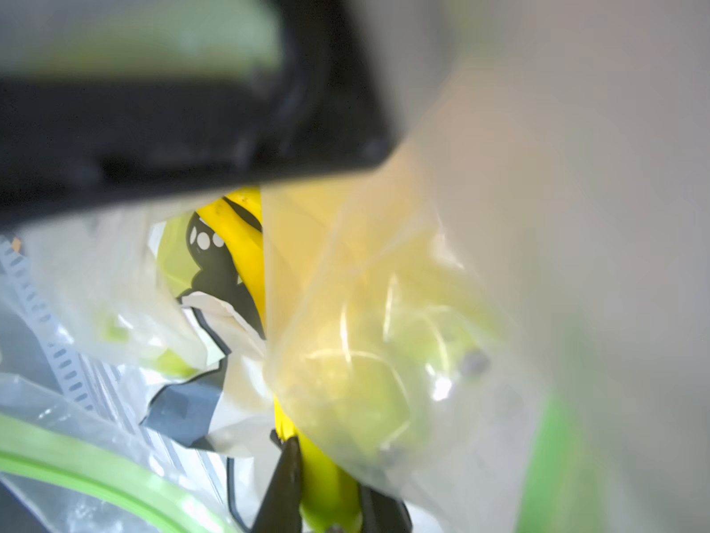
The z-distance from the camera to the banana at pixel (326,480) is 7.1 cm.
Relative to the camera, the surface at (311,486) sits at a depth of 6.9 cm.
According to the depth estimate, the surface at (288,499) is 6.2 cm from the camera.
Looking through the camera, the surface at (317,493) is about 6.7 cm away.
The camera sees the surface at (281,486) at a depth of 6.5 cm.
